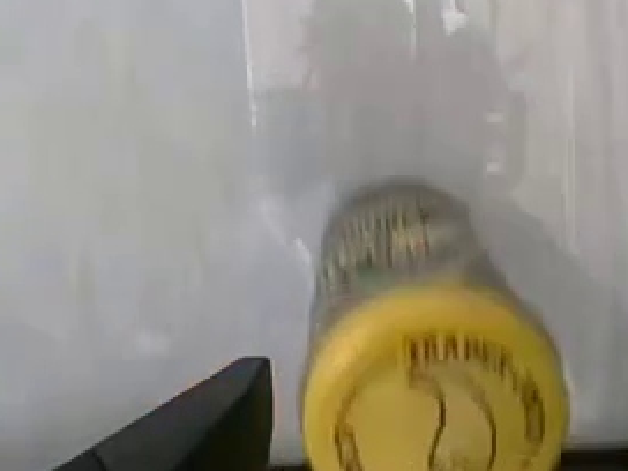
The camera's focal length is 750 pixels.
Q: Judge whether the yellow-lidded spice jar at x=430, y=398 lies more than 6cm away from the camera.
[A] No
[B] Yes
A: [B]
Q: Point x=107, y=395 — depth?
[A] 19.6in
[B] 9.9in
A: [B]
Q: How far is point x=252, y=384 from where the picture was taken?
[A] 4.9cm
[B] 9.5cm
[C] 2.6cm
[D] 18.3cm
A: [B]
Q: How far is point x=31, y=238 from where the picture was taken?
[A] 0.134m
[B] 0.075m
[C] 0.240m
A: [C]
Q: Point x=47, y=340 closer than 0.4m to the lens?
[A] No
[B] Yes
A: [B]
